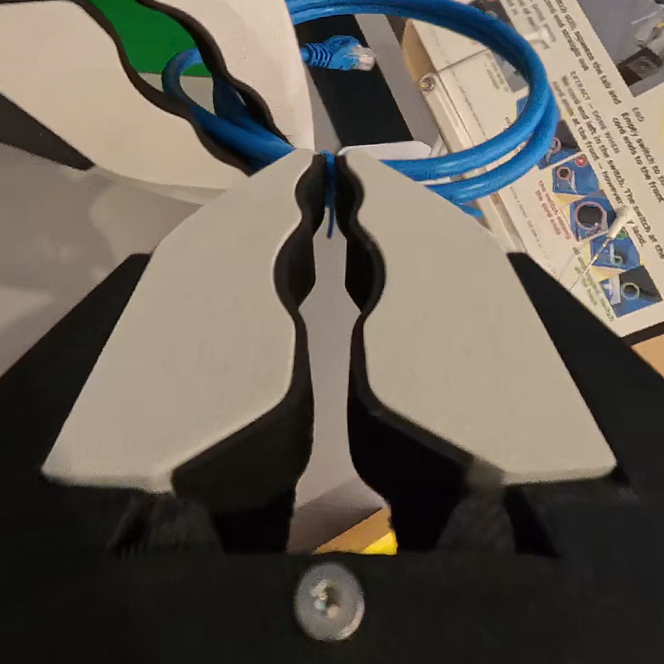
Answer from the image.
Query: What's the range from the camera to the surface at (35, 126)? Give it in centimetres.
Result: 12.9 cm
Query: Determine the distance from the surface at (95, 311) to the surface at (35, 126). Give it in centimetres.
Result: 6.9 cm
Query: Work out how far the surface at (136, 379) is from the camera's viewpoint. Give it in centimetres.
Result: 7.9 cm
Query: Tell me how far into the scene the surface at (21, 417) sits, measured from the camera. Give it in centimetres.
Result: 7.5 cm
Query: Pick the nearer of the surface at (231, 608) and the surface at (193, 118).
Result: The surface at (231, 608)
